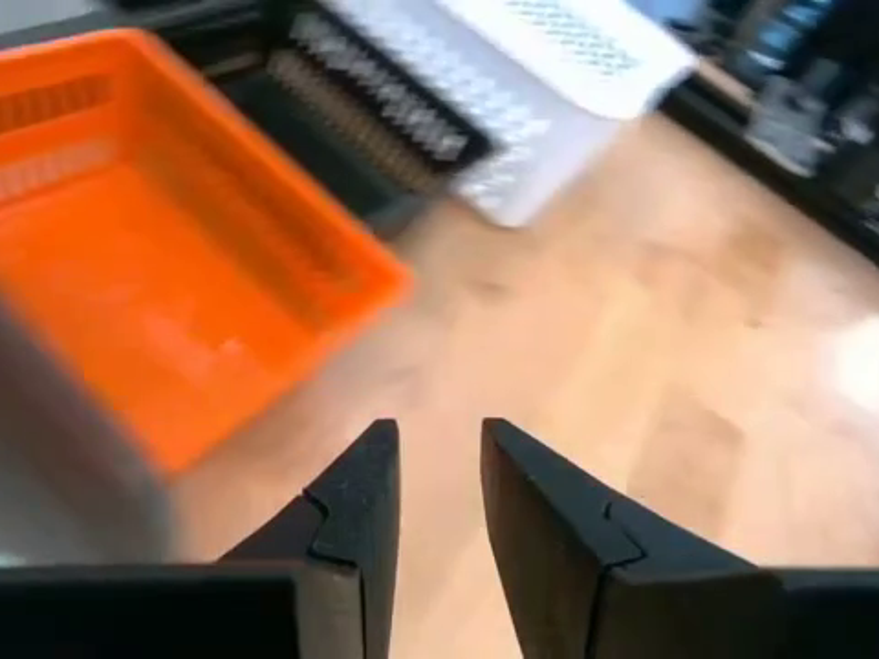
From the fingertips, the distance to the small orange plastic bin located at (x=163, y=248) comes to 17.6 centimeters.
